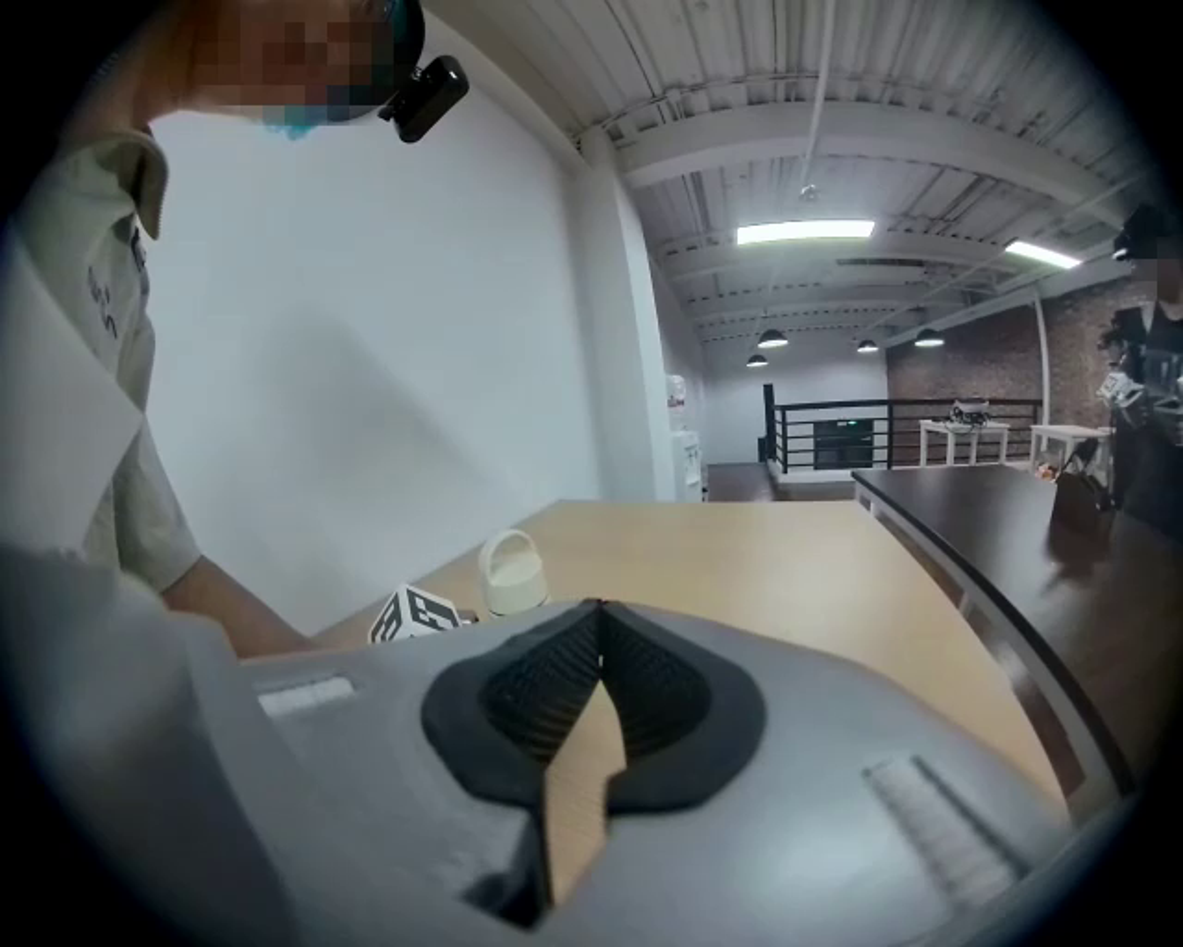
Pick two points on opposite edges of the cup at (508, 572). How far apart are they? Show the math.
Real span ≈ 5.7 cm
Edge pixels: (481, 578), (543, 565)
Span in the image = √((543 − 481)² + (578 − 565)²) = 63 px
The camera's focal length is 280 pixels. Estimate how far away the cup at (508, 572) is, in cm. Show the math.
Depth = focal length × real span ÷ span in the image = 280 × 5.7 ÷ 63 = 25.3 cm
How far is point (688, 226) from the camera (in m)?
2.20
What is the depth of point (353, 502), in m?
0.45
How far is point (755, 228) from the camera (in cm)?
149.7
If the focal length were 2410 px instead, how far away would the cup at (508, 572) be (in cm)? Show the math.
Depth = focal length × real span ÷ span in the image = 2410 × 5.7 ÷ 63 = 218.0 cm
